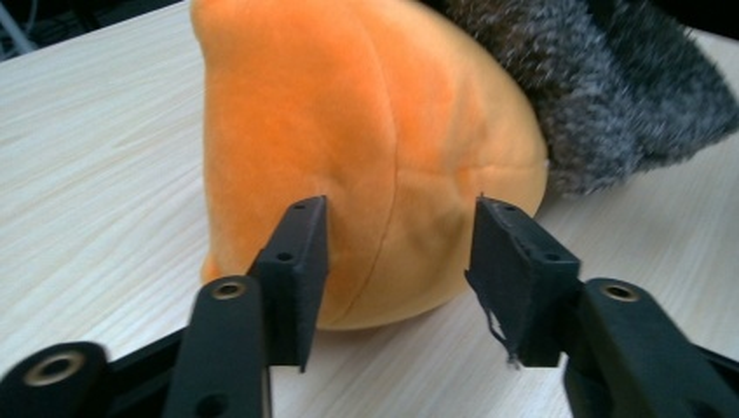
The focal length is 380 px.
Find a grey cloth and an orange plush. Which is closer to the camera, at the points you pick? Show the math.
Grey cloth: pixel (631, 100), depth: about 14.1 cm
Orange plush: pixel (368, 112), depth: about 11.4 cm
Compare the depths: 11.4 < 14.1
Closer to the camera: orange plush
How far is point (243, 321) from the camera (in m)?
0.061
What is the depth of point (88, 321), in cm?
16.5
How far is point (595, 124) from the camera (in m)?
0.135
